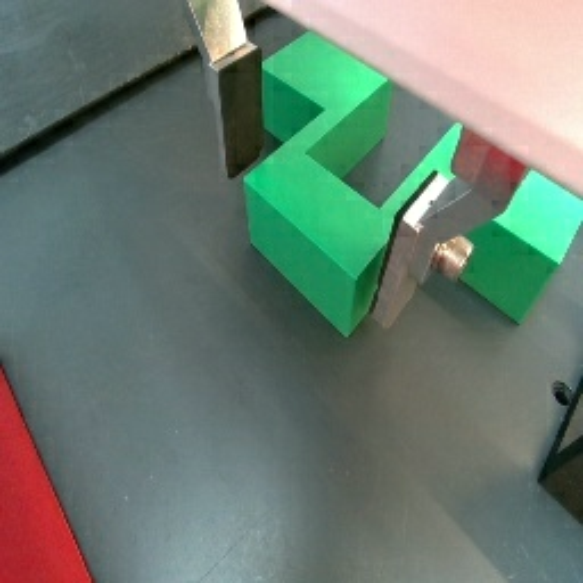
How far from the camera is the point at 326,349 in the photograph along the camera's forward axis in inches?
5.81

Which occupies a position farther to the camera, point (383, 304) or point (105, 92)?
point (105, 92)

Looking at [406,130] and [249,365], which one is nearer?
[249,365]

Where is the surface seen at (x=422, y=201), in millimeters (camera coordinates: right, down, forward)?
(41, -21, 106)

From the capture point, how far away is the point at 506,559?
111mm

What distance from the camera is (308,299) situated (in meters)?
0.16

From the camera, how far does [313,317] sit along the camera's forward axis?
0.15 meters

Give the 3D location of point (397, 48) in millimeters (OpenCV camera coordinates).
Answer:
(21, -35, 67)

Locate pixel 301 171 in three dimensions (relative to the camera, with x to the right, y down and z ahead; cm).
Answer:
(0.7, -4.0, 15.4)

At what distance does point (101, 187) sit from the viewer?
19.9cm

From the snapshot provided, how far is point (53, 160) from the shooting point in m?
0.21

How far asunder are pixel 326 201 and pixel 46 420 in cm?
12.7

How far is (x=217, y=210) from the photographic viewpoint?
0.615 feet

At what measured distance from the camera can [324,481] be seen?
0.12 meters

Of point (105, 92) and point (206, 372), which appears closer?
point (206, 372)

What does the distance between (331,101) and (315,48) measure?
0.138 feet

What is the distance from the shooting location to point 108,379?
144 millimetres

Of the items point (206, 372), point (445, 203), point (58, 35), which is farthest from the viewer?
point (58, 35)

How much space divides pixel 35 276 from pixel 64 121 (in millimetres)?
102

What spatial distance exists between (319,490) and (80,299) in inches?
4.87

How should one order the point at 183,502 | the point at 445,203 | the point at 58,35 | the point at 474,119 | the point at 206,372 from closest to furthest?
the point at 474,119, the point at 445,203, the point at 183,502, the point at 206,372, the point at 58,35

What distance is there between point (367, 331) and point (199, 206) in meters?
0.10

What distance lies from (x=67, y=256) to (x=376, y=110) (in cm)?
17.0
